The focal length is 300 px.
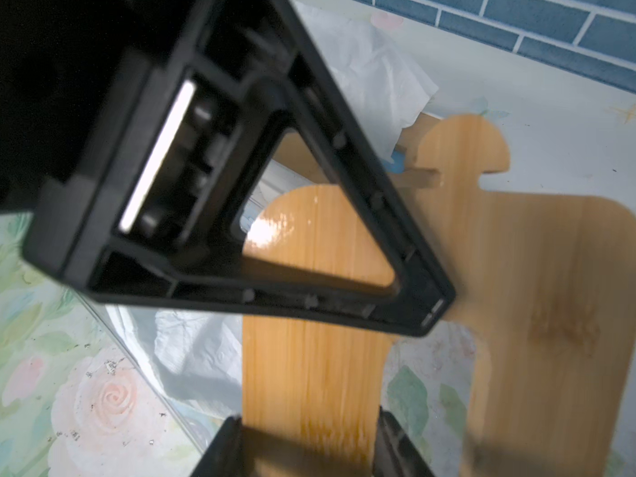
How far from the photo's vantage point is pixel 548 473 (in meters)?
0.09

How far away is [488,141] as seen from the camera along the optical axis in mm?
84

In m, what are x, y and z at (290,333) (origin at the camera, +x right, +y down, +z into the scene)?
(-0.008, 0.024, 0.082)

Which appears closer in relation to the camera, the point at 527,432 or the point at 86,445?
the point at 527,432

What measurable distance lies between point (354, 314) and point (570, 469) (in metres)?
0.08

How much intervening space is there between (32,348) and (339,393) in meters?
0.36

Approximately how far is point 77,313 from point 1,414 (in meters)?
0.10

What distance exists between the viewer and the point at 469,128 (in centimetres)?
8.4

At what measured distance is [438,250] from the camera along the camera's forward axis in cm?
8.3

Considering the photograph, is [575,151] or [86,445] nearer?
[86,445]

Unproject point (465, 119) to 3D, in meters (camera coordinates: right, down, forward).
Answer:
(0.039, -0.029, 0.084)

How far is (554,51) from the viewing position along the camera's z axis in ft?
1.43

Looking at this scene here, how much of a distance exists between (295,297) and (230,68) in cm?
4.9

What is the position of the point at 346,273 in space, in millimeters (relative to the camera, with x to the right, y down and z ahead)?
(7, 9, 79)

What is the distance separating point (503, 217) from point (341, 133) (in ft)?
0.17

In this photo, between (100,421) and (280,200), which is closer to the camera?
(280,200)

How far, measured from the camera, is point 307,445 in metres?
0.09

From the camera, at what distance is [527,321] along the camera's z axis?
85mm

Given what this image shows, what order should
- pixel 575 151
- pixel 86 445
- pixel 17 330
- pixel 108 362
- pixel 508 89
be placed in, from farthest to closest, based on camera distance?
pixel 508 89 > pixel 575 151 > pixel 17 330 > pixel 108 362 > pixel 86 445

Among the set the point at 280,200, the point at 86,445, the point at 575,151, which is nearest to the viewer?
the point at 280,200

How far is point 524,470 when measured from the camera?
0.298 ft

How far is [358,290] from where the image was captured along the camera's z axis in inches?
3.02
